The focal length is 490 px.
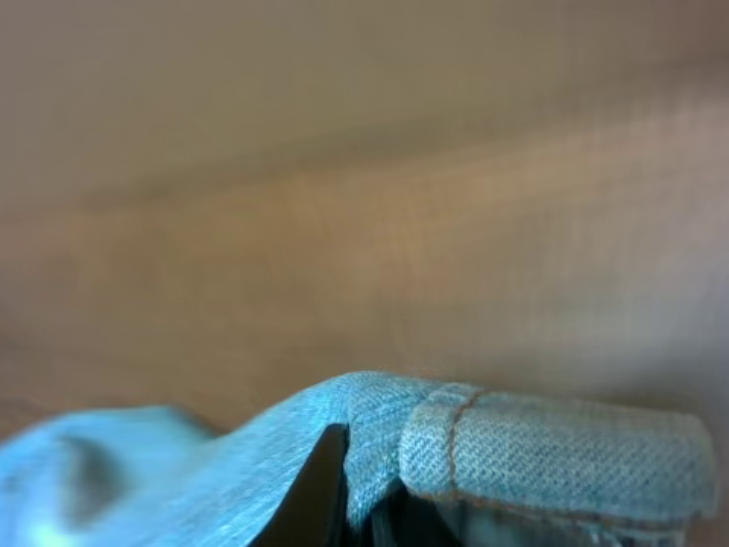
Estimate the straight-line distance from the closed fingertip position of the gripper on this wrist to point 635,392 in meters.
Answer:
0.111

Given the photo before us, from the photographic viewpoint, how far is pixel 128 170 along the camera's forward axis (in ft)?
1.060

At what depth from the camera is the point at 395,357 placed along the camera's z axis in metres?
0.210

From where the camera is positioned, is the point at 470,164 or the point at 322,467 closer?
the point at 322,467

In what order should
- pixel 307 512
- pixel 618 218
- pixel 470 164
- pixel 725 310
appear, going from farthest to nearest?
pixel 470 164
pixel 618 218
pixel 725 310
pixel 307 512

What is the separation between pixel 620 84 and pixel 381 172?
10.9 centimetres

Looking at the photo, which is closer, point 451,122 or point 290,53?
point 290,53

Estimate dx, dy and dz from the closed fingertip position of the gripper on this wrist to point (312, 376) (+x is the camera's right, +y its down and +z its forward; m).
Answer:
(-0.023, 0.013, 0.135)

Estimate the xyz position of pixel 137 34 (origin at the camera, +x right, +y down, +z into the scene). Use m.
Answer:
(-0.092, -0.097, 0.196)

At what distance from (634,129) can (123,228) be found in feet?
1.089

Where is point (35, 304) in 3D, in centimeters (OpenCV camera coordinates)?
(-27.1, 2.6, 40.0)

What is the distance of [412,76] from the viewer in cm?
19.8

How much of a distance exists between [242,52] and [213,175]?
0.412 feet

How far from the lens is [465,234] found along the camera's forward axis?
0.689 feet

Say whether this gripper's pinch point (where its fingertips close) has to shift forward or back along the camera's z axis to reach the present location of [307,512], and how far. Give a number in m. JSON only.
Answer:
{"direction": "back", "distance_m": 0.034}

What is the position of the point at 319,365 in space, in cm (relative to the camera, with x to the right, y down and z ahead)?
(-2.1, 4.3, 22.9)

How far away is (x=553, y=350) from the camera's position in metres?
0.177

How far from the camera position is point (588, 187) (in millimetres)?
189

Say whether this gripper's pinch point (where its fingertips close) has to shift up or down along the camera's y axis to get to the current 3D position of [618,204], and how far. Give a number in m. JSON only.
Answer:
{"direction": "up", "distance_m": 0.060}

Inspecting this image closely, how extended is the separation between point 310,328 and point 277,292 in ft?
0.106

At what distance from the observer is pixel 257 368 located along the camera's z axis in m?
0.249

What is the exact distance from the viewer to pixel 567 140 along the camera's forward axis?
0.653 ft

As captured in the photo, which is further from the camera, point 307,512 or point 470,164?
point 470,164

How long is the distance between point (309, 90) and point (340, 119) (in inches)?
0.90

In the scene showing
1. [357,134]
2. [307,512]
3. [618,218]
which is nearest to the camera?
[307,512]

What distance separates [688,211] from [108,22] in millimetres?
227

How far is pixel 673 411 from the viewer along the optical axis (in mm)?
153
